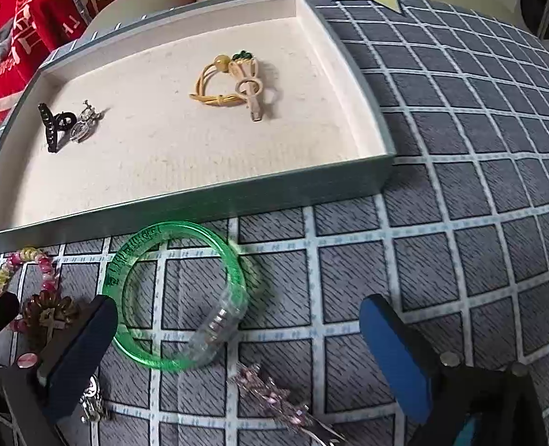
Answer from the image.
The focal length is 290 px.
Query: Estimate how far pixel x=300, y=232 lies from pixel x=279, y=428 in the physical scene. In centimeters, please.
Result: approx. 9.6 cm
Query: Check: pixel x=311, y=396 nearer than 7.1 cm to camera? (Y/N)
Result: N
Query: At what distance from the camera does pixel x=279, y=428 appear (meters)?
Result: approx. 0.109 m
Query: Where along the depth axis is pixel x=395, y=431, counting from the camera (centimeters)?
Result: approx. 10.3 cm
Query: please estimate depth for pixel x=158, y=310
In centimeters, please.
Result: approx. 13.5 cm
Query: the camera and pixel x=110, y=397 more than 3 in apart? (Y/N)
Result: Y
